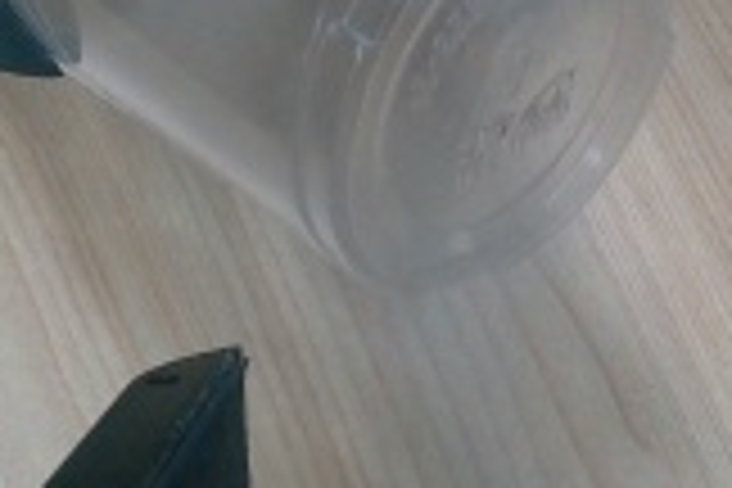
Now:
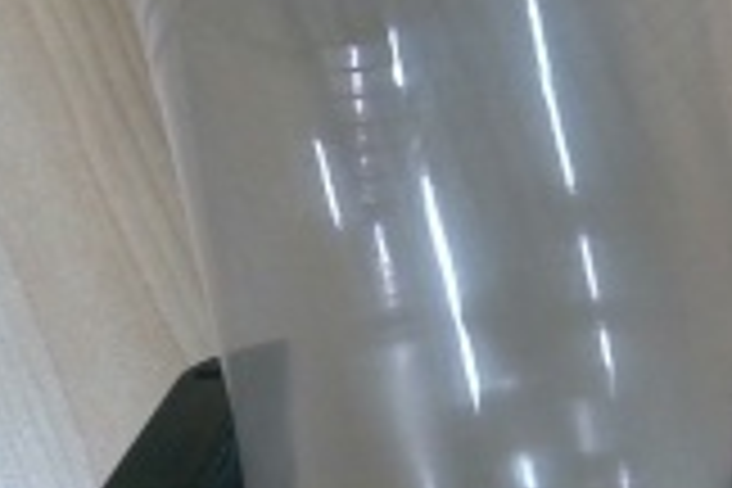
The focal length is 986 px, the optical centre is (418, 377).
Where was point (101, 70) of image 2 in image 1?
[69, 291]
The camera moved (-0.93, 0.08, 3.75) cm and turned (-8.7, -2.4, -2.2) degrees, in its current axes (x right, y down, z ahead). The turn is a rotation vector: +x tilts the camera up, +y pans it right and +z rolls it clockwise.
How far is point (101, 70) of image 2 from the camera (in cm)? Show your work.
Same point in image 1: (69, 291)
Lens distortion: small
With the camera's turn undone = (69, 291) rotated by (8.7, 2.4, 2.2) degrees = (113, 126)
Disparity in y = 126 − 70 = 56 px
Pixels from centre = 126 − 377 = -251 px
Depth = (focal length × move down − pixels from centre × move ahead) ÷ disparity = (986 × 0.08 − (-251) × 3.75) ÷ 56 = (78.88 − (-941.25)) ÷ 56 = 1020.13 ÷ 56 = 18.2 cm
